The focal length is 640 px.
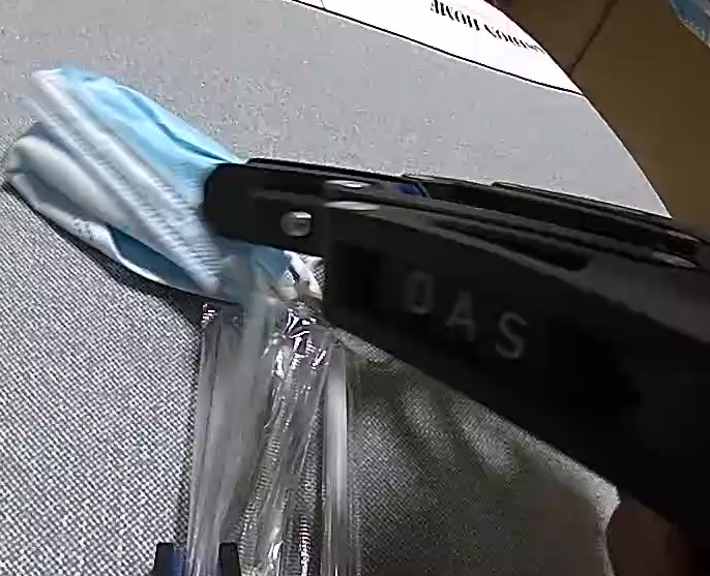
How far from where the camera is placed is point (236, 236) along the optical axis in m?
0.154

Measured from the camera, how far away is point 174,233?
159 mm

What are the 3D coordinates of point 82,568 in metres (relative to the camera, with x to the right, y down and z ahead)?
(-0.051, 0.053, 0.105)

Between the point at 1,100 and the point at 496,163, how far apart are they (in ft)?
0.720

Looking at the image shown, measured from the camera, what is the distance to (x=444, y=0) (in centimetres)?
45.3

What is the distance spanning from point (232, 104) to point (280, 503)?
16.7cm

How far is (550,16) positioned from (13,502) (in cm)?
116.2

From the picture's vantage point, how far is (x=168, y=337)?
0.153 m

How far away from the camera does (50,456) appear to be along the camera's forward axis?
0.387 ft

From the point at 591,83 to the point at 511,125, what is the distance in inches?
27.37

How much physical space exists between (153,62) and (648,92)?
0.780m

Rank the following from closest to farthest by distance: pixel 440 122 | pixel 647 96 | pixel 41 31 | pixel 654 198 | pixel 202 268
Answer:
1. pixel 202 268
2. pixel 41 31
3. pixel 440 122
4. pixel 654 198
5. pixel 647 96

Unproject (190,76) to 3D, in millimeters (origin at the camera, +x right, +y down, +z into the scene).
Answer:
(-62, -89, 246)

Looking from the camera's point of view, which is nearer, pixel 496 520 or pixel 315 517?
pixel 315 517

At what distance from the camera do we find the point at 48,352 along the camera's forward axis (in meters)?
0.135

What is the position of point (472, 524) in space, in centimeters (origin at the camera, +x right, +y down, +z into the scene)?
(3.2, 5.9, 15.6)

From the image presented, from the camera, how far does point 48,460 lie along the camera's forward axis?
117 millimetres

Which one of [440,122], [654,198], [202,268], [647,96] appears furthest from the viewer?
[647,96]

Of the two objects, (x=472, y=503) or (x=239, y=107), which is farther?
(x=239, y=107)

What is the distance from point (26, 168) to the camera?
164 millimetres

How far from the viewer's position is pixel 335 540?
13.2 centimetres

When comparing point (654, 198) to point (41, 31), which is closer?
point (41, 31)

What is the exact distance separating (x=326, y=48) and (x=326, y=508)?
0.841 feet
